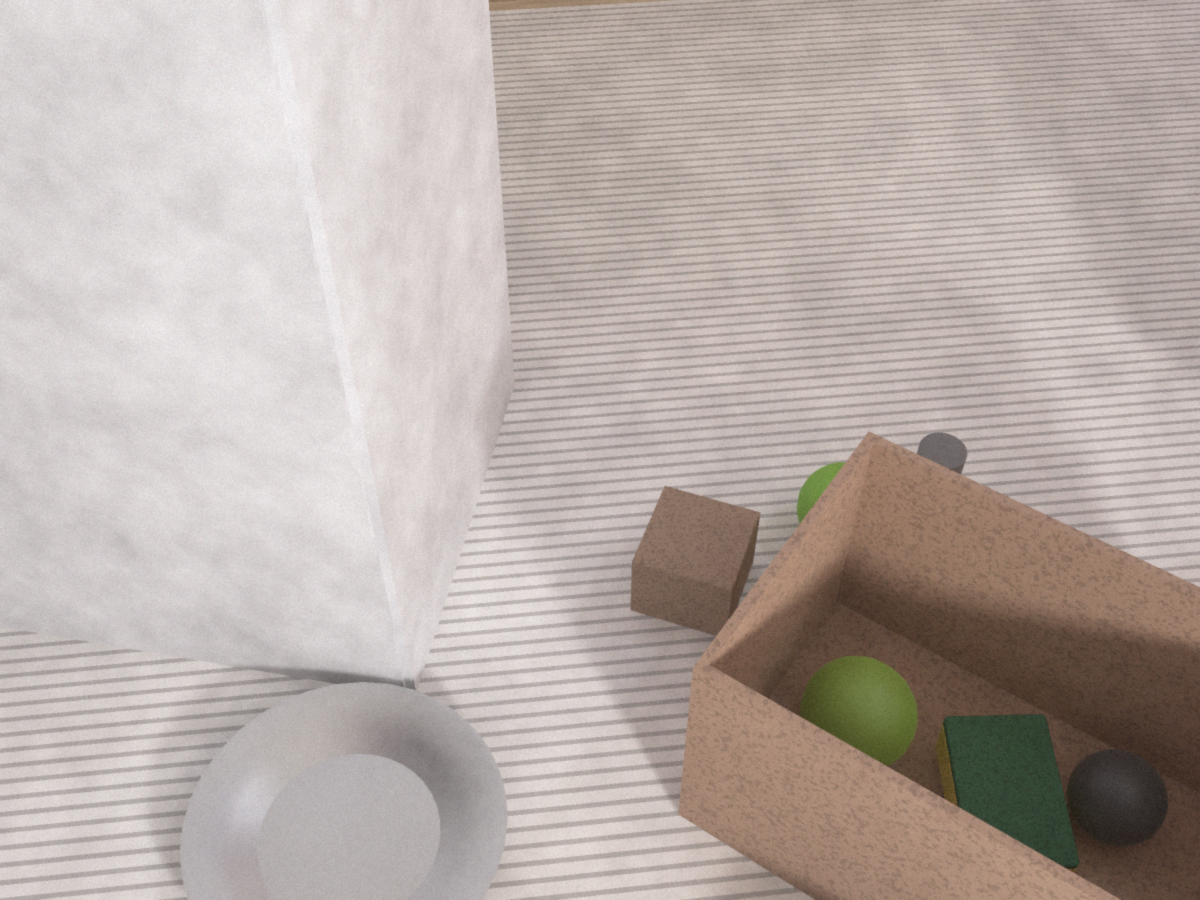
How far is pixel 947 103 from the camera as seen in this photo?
4.314ft

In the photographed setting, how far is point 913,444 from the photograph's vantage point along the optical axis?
1024 mm

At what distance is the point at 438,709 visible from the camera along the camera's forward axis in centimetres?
85.0

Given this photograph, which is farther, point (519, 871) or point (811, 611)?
point (811, 611)

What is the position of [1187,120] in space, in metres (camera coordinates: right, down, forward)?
(0.569, -0.319, 1.297)

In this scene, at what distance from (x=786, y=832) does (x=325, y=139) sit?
45.2 cm

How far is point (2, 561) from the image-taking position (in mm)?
848

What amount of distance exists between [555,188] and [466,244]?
402 mm

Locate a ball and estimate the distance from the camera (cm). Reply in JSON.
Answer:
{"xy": [1117, 798], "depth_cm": 77.4}

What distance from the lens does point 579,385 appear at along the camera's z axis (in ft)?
3.493

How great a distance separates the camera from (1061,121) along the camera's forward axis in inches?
51.01

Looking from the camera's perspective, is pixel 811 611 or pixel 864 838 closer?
pixel 864 838

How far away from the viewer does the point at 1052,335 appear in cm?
110.2

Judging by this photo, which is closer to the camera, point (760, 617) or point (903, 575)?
point (760, 617)

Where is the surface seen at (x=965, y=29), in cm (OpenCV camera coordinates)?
(38.2, -44.0, 140.1)

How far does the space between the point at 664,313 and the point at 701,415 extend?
118 mm

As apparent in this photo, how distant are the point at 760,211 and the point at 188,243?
0.698 m

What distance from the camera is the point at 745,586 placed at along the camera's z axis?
3.077ft
